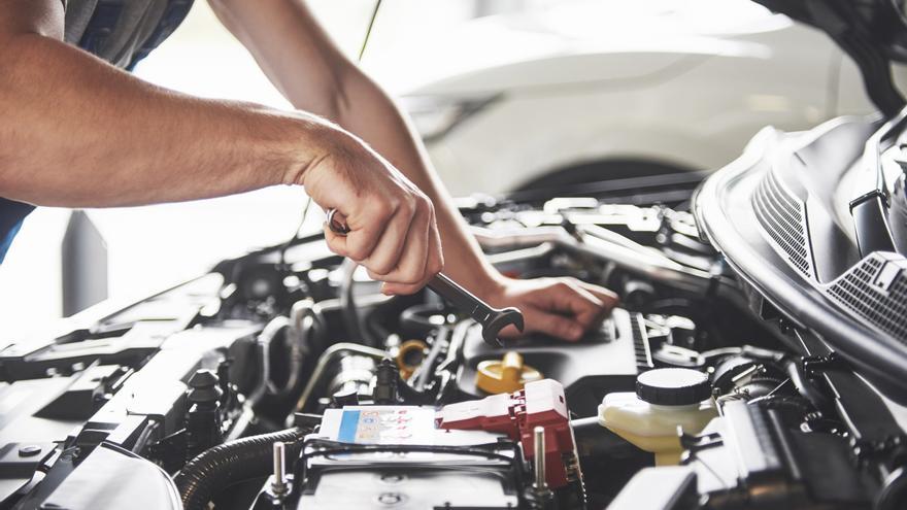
Question: Let me know the depth of the brake fluid reservoir. [m]
Answer: Approx. 1.148 m.

Question: I'm curious how long the open-end wrench is. [m]
Answer: Approx. 0.192 m.

Question: Quick one: the open-end wrench or the metal bolt at (539, 459), which is farther out from the camera?
Answer: The open-end wrench.

